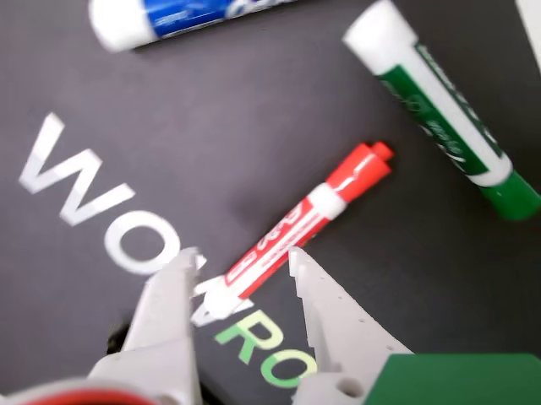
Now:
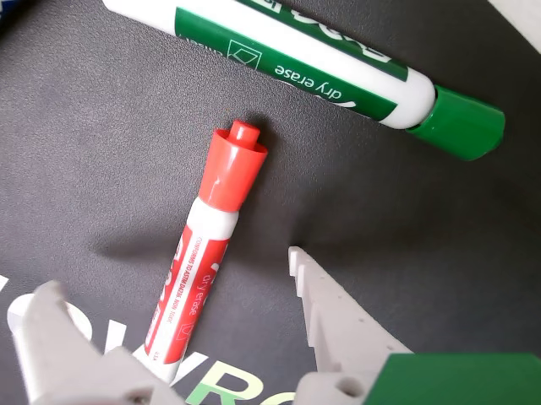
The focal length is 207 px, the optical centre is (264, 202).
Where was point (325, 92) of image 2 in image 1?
[450, 146]
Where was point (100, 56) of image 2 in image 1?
[313, 62]
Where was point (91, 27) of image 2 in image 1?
[320, 41]
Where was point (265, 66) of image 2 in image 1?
[422, 116]
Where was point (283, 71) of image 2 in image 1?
[433, 124]
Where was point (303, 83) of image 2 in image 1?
[440, 135]
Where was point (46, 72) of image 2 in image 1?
[268, 55]
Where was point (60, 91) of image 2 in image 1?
[270, 73]
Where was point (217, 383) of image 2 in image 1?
[249, 328]
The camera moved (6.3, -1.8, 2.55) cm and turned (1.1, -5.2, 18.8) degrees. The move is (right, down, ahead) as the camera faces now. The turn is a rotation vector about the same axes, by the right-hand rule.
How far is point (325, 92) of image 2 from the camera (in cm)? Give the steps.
In image 1: (450, 146)
Lens distortion: small
With the camera's turn undone = (450, 146) rotated by (-1.1, 5.2, -18.8) degrees = (454, 81)
Disparity in x = 454 - 325 = 129 px
Pixels from centre = 454 - 264 = 190 px
Depth = (focal length * move right - pixels from centre * move ahead) / disparity = (207 * 6.3 - 190 * 2.55) / 129 = (1304.1 - 484.5) / 129 = 819.6 / 129 = 6.4 cm
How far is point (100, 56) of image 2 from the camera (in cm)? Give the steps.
In image 1: (313, 62)
Lens distortion: small
With the camera's turn undone = (313, 62) rotated by (-1.1, 5.2, -18.8) degrees = (284, 54)
Disparity in x = 284 - 100 = 184 px
Pixels from centre = 284 - 264 = 20 px
Depth = (focal length * move right - pixels from centre * move ahead) / disparity = (207 * 6.3 - 20 * 2.55) / 184 = (1304.1 - 51) / 184 = 1253.1 / 184 = 6.8 cm
